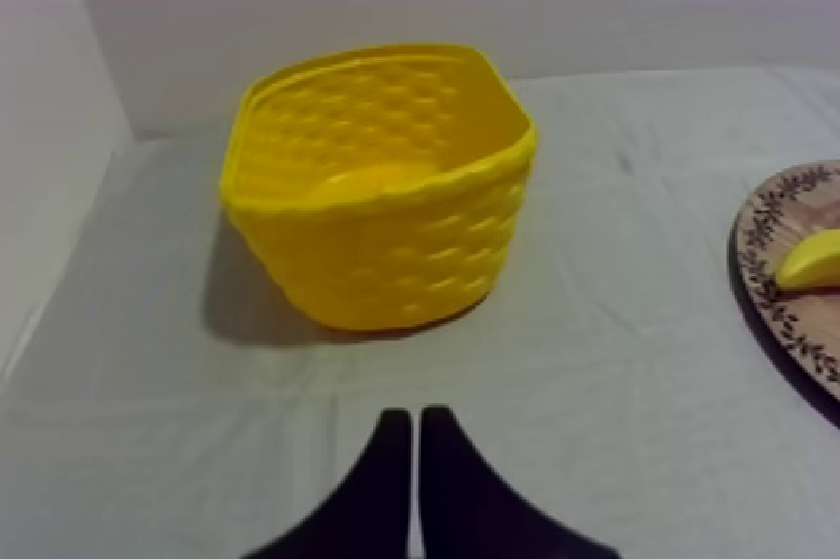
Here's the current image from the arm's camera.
| width across the yellow basket at pixel <381, 148> | 17.4 cm |
| the yellow basket at pixel <381, 148> distance from lens | 53.8 cm |
